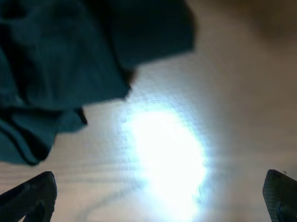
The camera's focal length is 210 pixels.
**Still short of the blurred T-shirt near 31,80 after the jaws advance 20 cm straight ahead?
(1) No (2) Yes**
1

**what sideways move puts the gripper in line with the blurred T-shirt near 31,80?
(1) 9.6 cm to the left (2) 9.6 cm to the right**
1

